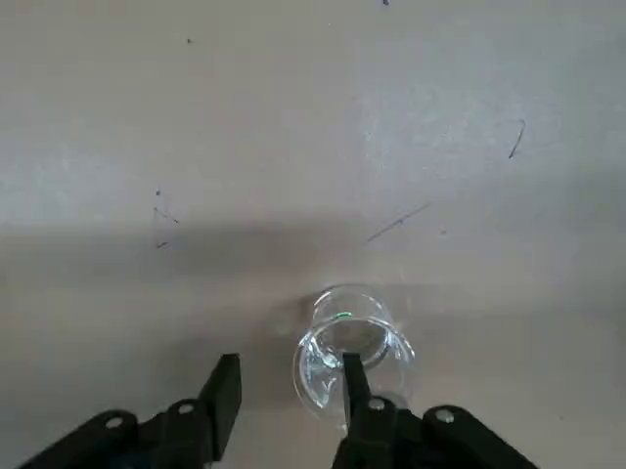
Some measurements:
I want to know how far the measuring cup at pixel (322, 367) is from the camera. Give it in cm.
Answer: Roughly 21.2 cm from the viewpoint.
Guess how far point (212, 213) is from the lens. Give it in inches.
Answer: 8.1 in from the camera.
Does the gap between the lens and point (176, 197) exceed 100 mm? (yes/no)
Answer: yes
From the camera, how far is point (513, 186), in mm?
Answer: It's 197 mm away.
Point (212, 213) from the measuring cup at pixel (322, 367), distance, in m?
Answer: Estimated: 0.105 m.
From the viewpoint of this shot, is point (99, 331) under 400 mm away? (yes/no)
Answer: yes
